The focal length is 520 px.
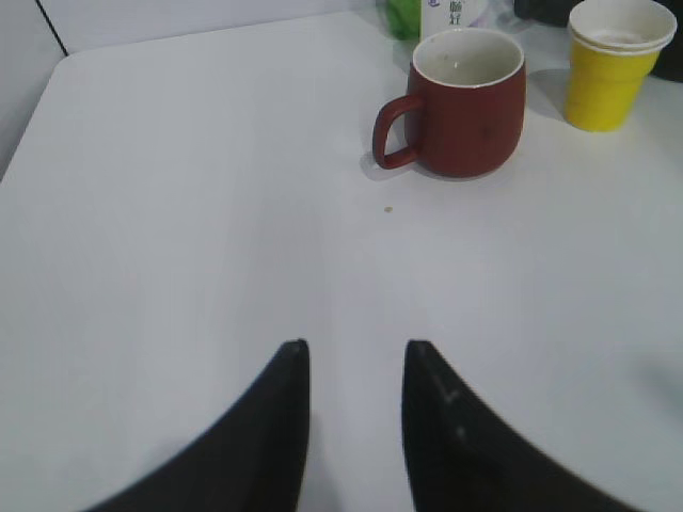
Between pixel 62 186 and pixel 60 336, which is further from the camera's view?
pixel 62 186

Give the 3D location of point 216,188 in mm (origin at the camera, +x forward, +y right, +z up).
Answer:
(421, -101, 40)

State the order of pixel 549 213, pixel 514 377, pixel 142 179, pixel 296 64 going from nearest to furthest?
pixel 514 377 → pixel 549 213 → pixel 142 179 → pixel 296 64

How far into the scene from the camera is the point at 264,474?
7.0cm

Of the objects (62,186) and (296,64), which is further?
(296,64)

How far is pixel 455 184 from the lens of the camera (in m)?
0.397

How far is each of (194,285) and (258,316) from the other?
0.180ft

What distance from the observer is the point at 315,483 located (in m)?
0.263

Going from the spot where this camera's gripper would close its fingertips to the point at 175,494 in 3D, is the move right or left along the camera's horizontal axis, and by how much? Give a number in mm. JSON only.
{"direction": "left", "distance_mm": 23}

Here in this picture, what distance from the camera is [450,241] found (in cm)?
35.9

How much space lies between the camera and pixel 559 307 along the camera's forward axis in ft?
1.034

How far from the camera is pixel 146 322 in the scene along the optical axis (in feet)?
1.113

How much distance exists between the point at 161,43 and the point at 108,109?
0.125 metres

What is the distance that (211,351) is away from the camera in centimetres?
32.0

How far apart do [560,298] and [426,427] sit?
257mm

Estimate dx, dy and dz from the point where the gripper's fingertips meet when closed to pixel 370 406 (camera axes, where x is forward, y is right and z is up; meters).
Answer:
(0.166, 0.013, -0.056)

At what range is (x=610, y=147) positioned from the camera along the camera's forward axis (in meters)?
0.405

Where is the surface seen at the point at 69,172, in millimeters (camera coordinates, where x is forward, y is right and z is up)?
(454, -233, 57)

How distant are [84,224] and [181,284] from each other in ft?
0.362

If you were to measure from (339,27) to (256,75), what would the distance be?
0.390 ft

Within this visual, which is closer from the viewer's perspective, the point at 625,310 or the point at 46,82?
the point at 625,310

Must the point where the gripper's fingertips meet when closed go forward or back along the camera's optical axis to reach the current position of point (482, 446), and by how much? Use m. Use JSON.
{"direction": "back", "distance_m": 0.044}

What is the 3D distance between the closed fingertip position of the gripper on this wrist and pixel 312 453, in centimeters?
17.2

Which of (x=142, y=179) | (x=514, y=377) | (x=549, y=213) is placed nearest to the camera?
(x=514, y=377)

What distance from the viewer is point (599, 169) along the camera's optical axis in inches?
15.41

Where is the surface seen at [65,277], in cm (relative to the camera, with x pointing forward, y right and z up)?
(37.2, -19.4, -2.8)

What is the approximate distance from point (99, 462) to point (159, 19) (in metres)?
0.486
